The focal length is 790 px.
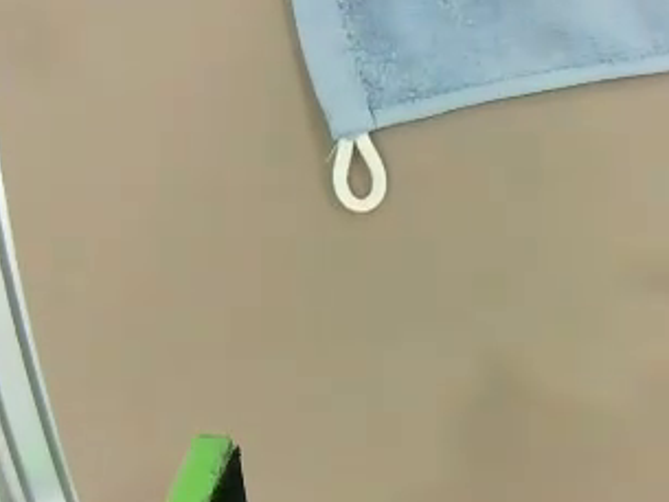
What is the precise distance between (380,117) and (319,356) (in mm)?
103

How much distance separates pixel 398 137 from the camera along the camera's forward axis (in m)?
0.323

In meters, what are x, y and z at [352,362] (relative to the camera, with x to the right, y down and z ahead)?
(0.007, 0.047, 0.334)

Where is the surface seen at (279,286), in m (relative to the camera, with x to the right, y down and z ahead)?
(-0.023, 0.015, 0.331)

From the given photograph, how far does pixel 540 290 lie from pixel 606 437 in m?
0.076

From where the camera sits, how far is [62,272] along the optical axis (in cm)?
33.4

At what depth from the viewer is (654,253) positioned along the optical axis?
0.325 metres

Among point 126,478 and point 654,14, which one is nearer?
point 654,14

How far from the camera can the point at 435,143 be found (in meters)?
0.323

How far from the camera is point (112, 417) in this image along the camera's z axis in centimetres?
34.0

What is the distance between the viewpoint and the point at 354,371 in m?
0.335

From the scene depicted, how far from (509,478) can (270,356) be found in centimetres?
11.9

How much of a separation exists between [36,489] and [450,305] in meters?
0.329

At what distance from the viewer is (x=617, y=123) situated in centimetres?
31.9

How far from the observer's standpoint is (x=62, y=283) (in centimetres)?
33.4

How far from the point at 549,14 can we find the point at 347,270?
0.450 feet

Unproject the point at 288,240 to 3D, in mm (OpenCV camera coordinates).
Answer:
(-19, -5, 329)

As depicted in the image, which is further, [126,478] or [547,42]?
[126,478]

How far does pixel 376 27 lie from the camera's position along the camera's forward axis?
0.317 metres

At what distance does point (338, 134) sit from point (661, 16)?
0.149 m
